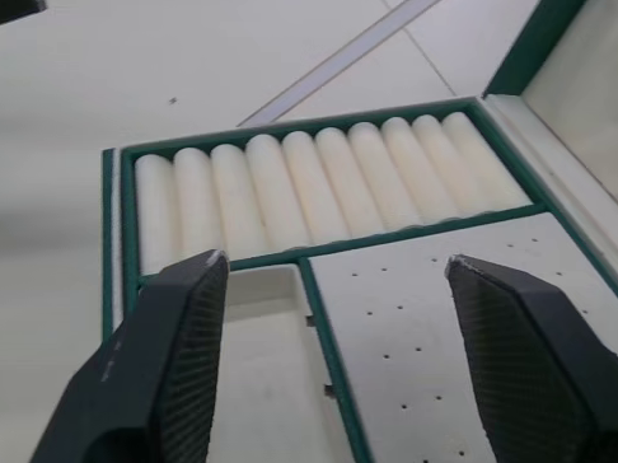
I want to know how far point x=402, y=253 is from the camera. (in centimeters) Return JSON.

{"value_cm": 16.6}

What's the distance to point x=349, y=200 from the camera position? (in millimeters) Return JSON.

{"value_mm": 184}

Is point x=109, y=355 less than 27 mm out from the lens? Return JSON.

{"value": false}

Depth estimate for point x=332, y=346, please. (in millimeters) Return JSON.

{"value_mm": 145}

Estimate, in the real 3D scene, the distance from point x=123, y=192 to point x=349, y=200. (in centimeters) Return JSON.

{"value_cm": 8.2}

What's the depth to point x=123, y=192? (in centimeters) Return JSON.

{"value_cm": 18.0}

